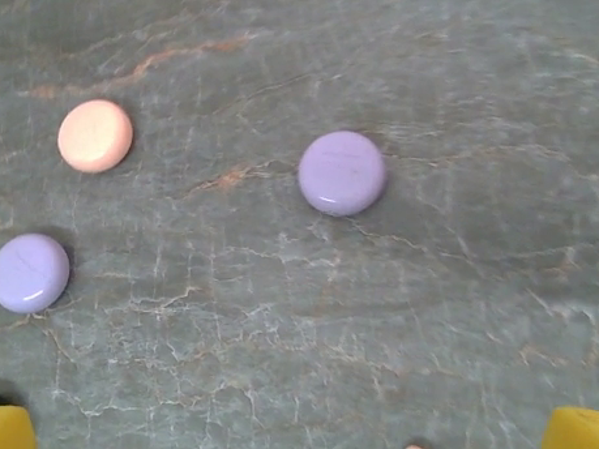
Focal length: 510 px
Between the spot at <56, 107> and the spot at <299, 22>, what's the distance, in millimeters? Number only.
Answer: 182
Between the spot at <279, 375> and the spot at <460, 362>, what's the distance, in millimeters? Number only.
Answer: 95
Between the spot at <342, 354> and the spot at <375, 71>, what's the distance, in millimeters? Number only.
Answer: 176
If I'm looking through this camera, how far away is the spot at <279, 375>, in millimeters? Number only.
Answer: 276
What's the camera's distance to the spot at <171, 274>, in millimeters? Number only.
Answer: 305
